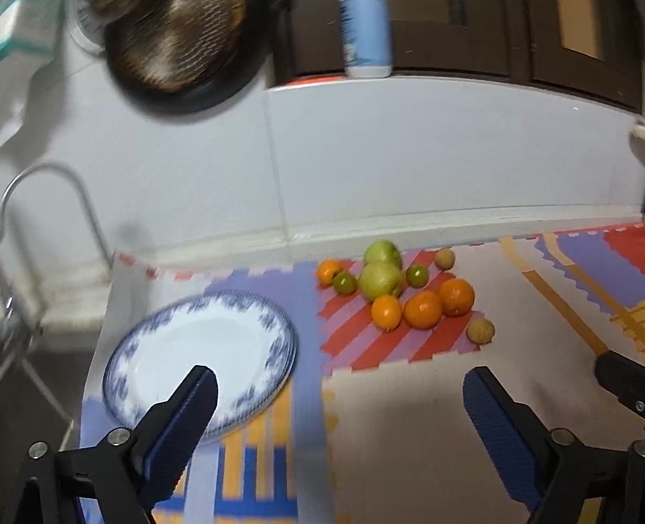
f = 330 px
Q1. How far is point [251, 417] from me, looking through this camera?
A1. 25.2 centimeters

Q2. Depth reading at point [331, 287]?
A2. 41.5 centimeters

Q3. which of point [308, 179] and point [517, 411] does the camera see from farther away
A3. point [308, 179]

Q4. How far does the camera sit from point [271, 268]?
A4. 45.0 centimeters

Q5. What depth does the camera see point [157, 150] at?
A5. 37.8 centimeters

